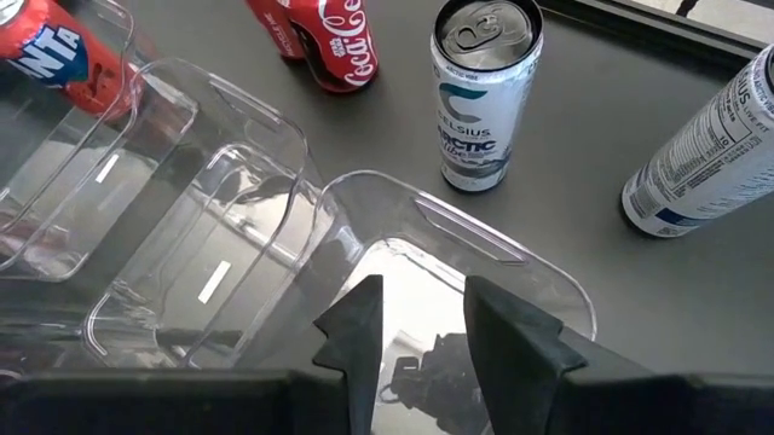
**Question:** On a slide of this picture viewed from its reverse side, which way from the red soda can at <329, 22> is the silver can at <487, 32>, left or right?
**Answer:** Left

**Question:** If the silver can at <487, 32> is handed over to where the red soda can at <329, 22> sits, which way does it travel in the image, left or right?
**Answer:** Left

